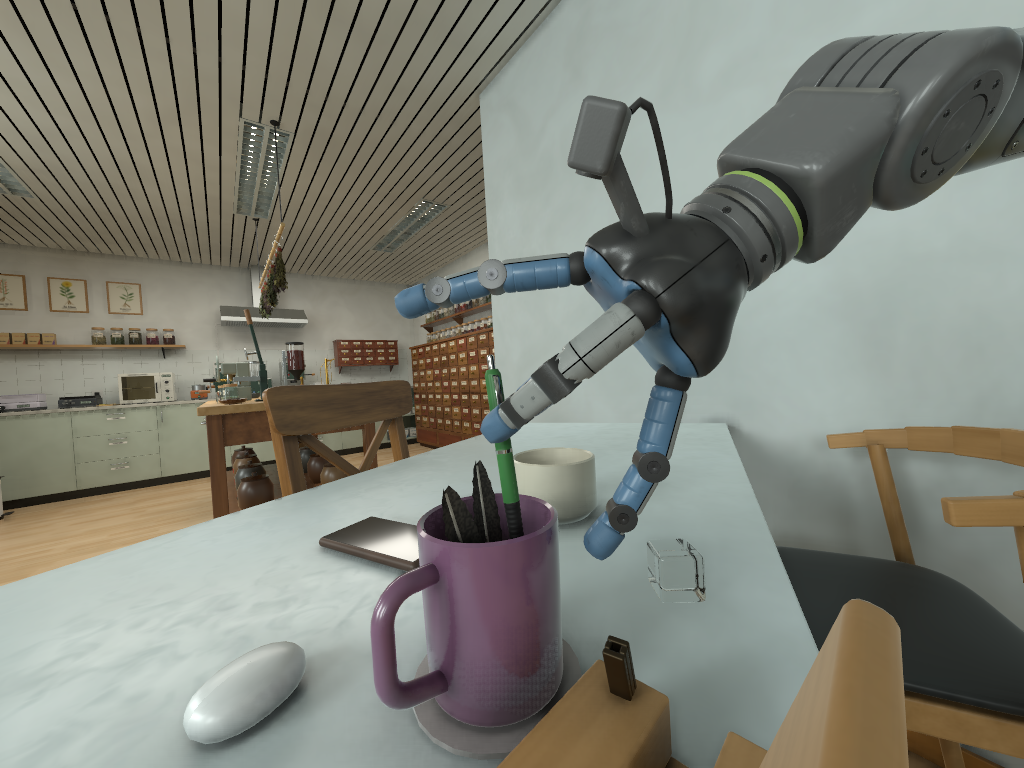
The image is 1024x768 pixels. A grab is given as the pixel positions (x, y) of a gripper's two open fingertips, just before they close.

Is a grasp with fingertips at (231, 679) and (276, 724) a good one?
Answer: Yes

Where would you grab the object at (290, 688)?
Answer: [[153, 758], [325, 657]]

